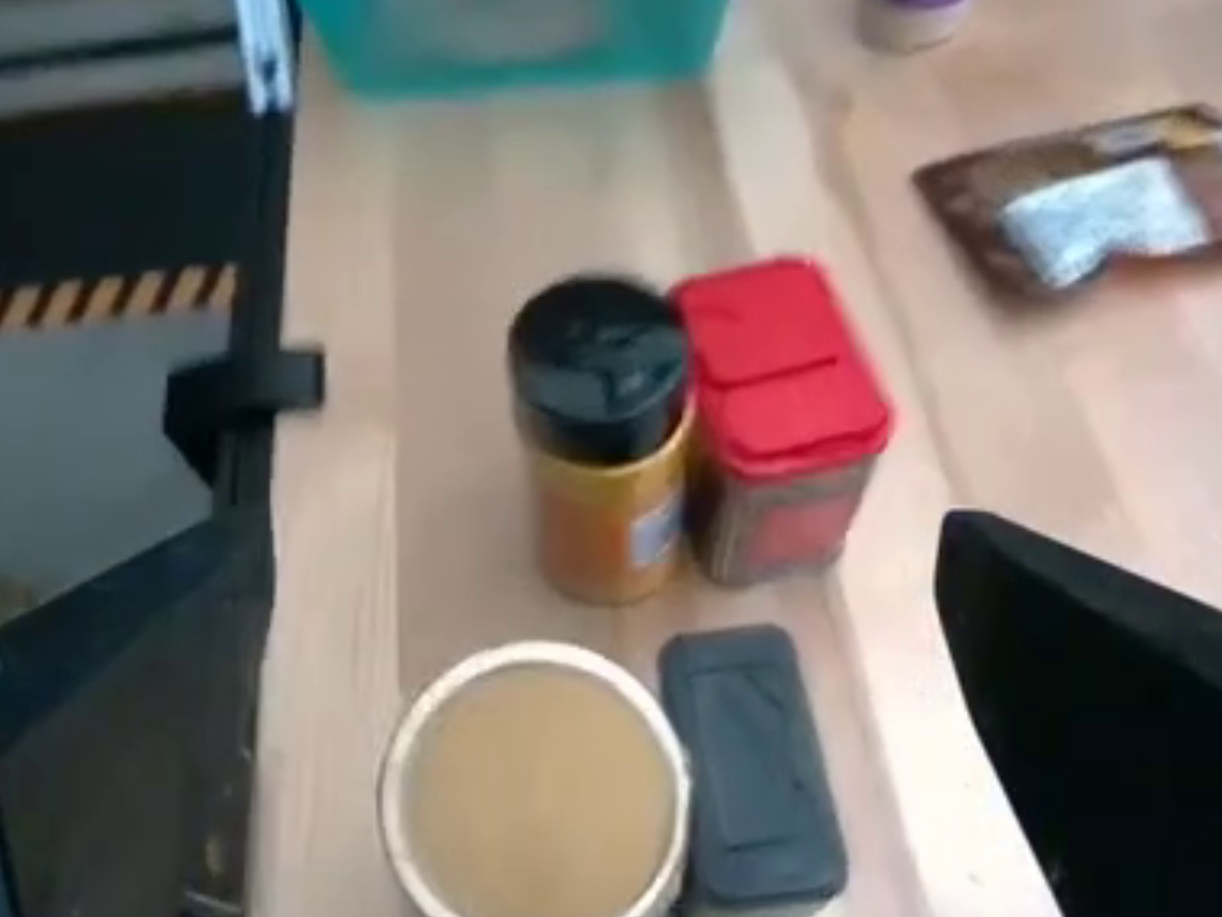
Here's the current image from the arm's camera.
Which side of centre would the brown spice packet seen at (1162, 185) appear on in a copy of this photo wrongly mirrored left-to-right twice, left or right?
right

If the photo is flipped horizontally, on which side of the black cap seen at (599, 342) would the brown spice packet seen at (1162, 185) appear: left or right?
left

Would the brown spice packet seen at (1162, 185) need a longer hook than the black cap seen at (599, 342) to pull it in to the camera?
yes

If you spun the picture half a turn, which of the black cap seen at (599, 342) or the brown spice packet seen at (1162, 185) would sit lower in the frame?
the brown spice packet

